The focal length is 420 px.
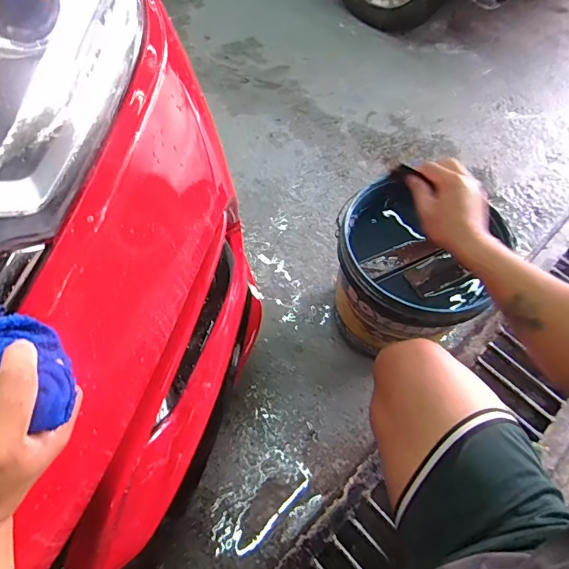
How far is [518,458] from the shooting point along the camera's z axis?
548mm

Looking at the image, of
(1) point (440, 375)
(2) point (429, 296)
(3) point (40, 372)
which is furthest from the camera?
(2) point (429, 296)

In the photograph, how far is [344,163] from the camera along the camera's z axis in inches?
52.13

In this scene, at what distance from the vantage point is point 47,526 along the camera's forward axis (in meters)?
0.38

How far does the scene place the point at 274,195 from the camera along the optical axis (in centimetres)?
124.0

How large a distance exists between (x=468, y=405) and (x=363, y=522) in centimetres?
40.0

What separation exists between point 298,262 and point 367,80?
79.9 cm

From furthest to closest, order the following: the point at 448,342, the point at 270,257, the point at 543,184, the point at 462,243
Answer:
the point at 543,184
the point at 270,257
the point at 448,342
the point at 462,243

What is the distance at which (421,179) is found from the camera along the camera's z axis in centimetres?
58.6

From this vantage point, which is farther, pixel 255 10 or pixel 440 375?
pixel 255 10

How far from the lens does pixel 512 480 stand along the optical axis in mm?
524

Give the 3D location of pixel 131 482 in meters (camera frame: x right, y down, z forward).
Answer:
(-0.209, 0.271, 0.576)

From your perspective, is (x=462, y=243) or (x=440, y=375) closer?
(x=462, y=243)

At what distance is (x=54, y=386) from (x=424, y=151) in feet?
4.28

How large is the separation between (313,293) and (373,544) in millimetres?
549

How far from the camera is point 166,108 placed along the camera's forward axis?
1.424ft

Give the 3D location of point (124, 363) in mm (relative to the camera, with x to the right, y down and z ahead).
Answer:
(-160, 79, 420)

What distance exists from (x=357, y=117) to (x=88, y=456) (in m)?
1.32

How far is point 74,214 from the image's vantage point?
36.7cm

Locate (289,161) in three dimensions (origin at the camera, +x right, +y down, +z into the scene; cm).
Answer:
(1.6, -38.6, 131.7)

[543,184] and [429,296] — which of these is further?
[543,184]

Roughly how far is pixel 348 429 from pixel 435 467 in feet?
1.24

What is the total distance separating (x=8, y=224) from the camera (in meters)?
0.33
